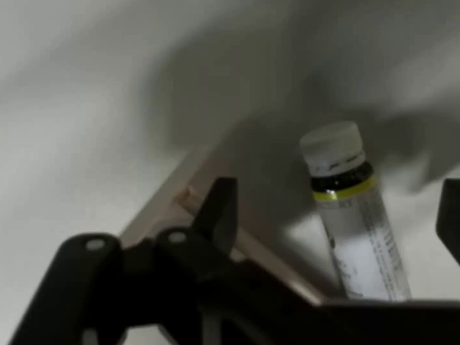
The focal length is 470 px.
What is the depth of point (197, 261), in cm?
10.9
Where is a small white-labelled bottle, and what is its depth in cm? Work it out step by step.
Location: (356, 226)
Edges: (322, 225), (384, 207)
Apparent span = sqrt((384 - 322)^2 + (225 - 207)^2) = 65 px
Physical span: about 2.3 cm
Distance from the camera = focal length * physical span / apparent span = 470 * 2.3 / 65 = 16.6 cm
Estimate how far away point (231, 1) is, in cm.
17.5
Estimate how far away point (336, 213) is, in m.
0.170
